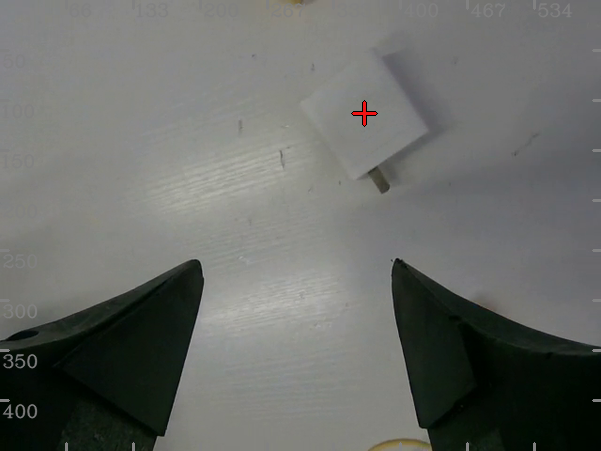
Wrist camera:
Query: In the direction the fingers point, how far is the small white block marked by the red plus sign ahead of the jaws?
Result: Around 9.4 cm
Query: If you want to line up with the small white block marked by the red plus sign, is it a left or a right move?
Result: Right
